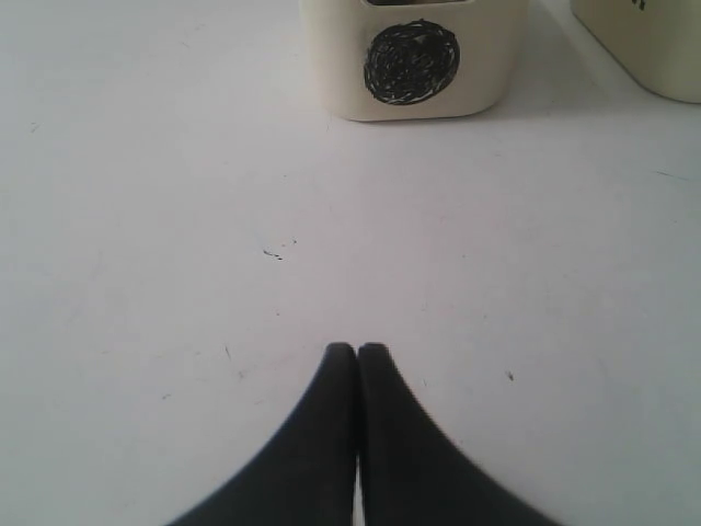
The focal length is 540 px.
please estimate depth for the spot at (133, 21)
59.7 cm.
How do the spot at (91, 288) and the spot at (343, 483) compare, which is closer to the camera?
The spot at (343, 483).
At what distance from the camera does the spot at (341, 169) appear?
38.6 cm.
dist the spot at (403, 431) to the spot at (91, 288)?
27.6 cm.
Give me the range from the camera to the spot at (579, 398).
24.7 cm.
